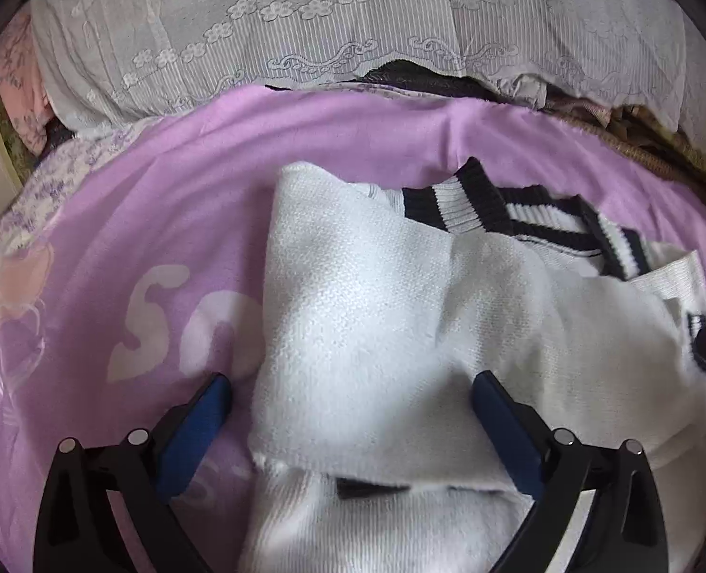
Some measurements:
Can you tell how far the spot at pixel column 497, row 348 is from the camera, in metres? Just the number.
0.109
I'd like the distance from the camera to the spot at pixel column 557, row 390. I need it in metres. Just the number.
0.091
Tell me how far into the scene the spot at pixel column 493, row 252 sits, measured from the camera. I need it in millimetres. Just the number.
144
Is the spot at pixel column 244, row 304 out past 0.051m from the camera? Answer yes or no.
Yes.
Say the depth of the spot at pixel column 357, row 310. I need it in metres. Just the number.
0.112
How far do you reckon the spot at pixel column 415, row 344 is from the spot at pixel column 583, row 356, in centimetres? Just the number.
8.2
